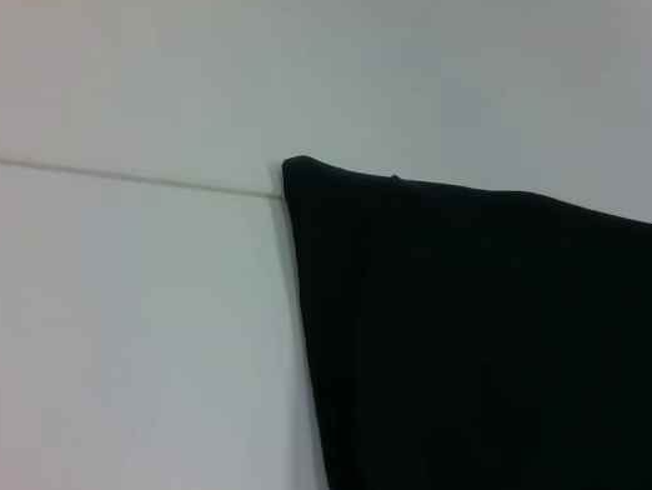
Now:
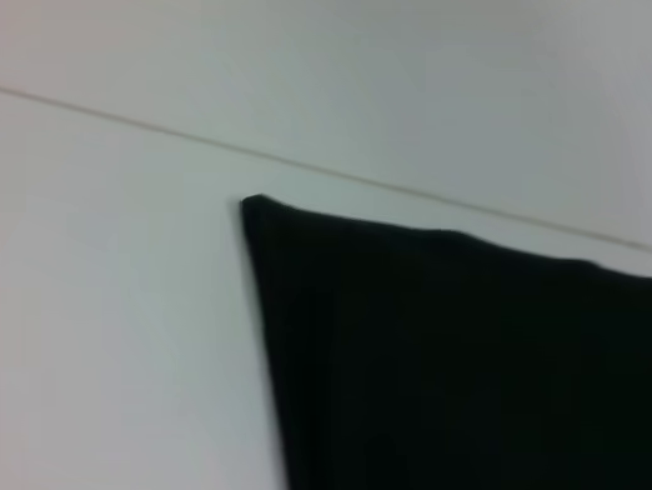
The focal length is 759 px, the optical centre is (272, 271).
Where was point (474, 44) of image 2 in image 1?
[543, 36]
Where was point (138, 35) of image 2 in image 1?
[141, 75]
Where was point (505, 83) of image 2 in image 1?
[584, 76]
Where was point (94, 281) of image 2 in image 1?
[76, 379]
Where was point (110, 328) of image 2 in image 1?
[93, 438]
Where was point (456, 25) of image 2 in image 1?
[521, 18]
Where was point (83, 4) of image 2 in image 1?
[78, 48]
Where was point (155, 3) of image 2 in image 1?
[163, 36]
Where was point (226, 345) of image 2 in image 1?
[241, 444]
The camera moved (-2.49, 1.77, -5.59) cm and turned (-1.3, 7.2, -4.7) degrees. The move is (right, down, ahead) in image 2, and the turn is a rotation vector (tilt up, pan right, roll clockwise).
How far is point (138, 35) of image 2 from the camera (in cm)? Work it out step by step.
In image 1: (141, 75)
Lens distortion: small
With the camera's turn undone = (141, 75) rotated by (1.3, -7.2, 4.7) degrees = (57, 36)
Disparity in x = 57 - 138 = -81 px
Pixels from centre = 57 - 272 = -215 px
Depth = (focal length * move right - pixels from centre * move ahead) / disparity = (759 * (-2.49) - (-215) * (-5.59)) / (-81) = (-1889.91 - 1201.85) / (-81) = -3091.76 / (-81) = 38.2 cm
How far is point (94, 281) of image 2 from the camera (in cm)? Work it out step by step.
In image 1: (76, 379)
Lens distortion: small
With the camera's turn undone = (76, 379) rotated by (1.3, -7.2, 4.7) degrees = (-37, 345)
Disparity in x = -37 - 94 = -131 px
Pixels from centre = -37 - 272 = -309 px
Depth = (focal length * move right - pixels from centre * move ahead) / disparity = (759 * (-2.49) - (-309) * (-5.59)) / (-131) = (-1889.91 - 1727.31) / (-131) = -3617.22 / (-131) = 27.6 cm
